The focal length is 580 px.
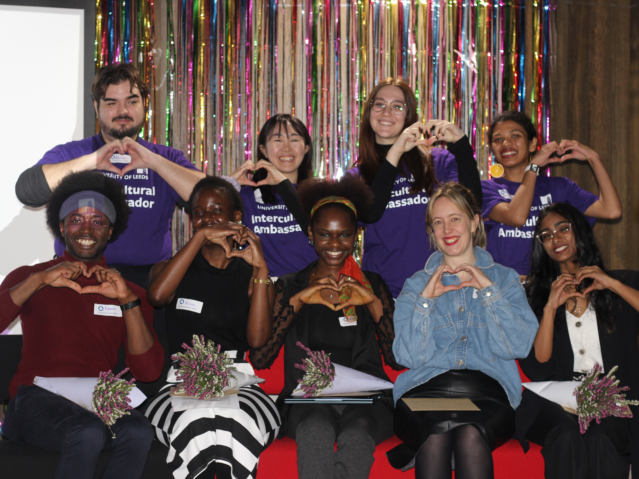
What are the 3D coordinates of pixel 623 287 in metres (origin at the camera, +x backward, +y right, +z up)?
(-2.65, 1.38, -0.22)

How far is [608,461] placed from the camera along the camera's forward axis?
2.28 meters

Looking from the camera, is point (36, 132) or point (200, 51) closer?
point (36, 132)

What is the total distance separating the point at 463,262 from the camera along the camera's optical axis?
2.65 meters

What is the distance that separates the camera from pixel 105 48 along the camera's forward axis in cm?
427

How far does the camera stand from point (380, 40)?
4516 mm

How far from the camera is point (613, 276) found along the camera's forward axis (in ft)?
9.28

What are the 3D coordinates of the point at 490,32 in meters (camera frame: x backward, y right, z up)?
(-4.60, 1.36, 1.64)

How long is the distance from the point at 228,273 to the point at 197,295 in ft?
0.60

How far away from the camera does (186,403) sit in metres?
2.38

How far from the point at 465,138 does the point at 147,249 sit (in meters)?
1.89

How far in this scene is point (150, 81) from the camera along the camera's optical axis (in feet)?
14.2

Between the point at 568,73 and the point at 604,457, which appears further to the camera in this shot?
the point at 568,73

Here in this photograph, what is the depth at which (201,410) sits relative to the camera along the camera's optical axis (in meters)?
2.32

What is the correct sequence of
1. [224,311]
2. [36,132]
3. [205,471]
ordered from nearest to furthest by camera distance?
[205,471]
[224,311]
[36,132]

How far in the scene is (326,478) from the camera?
217 centimetres

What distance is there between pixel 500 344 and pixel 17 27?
11.3 ft

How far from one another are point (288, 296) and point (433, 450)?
1.00 metres

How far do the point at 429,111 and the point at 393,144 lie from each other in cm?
156

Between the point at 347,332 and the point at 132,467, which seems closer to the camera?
the point at 132,467

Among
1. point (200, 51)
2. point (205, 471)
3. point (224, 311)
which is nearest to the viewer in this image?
point (205, 471)

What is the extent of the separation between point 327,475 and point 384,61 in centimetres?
330

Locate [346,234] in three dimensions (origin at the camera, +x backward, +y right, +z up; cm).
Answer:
(-280, 13, 3)
